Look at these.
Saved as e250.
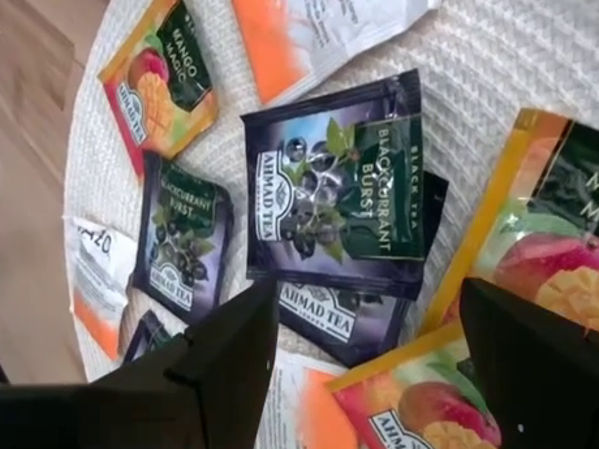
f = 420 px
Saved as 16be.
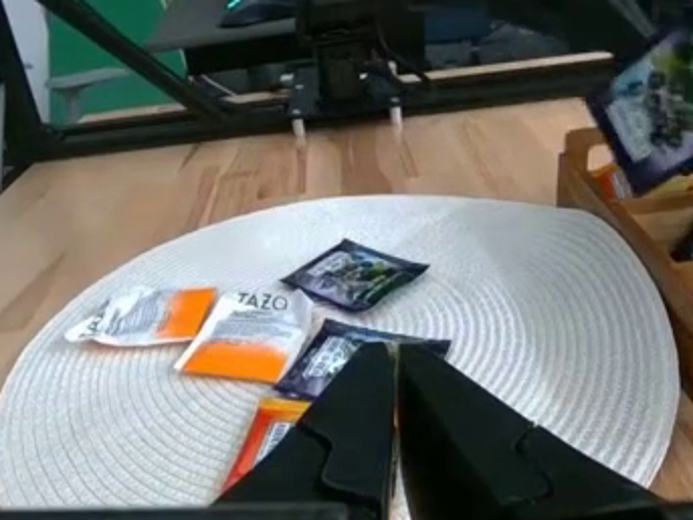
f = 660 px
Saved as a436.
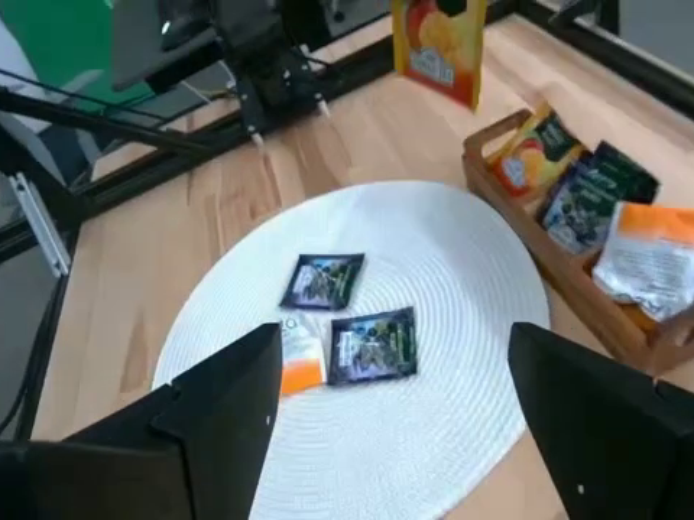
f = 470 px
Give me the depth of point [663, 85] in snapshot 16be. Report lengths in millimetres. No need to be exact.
306 mm
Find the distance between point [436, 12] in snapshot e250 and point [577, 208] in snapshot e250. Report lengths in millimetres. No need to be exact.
69 mm
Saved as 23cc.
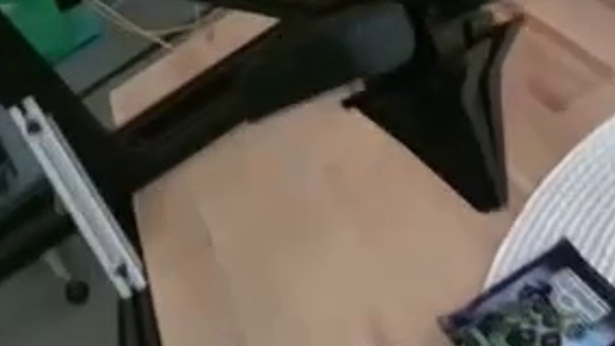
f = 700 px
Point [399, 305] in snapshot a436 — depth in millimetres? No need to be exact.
415 mm
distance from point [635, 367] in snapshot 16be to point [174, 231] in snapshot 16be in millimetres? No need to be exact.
363 mm
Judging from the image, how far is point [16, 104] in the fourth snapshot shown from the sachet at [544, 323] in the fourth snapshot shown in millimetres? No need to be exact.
380 mm
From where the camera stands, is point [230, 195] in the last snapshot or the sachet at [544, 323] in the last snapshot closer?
the sachet at [544, 323] in the last snapshot
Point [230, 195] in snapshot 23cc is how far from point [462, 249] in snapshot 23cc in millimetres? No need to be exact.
194 mm
